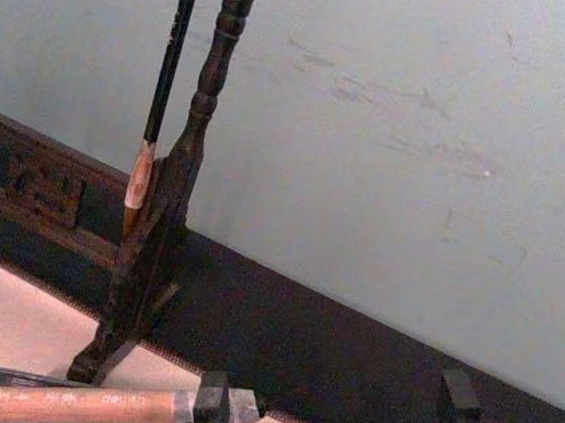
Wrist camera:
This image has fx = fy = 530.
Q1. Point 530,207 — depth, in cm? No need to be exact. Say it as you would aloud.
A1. Thirty-eight centimetres

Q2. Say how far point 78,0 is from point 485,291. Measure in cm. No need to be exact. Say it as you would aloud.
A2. Forty-one centimetres

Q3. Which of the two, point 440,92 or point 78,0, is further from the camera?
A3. Point 78,0

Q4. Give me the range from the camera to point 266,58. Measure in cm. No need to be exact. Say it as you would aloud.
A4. Forty-one centimetres

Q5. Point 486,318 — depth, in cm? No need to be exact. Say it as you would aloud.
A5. Forty-two centimetres

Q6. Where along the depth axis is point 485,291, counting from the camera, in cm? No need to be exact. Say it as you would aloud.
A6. Forty-one centimetres

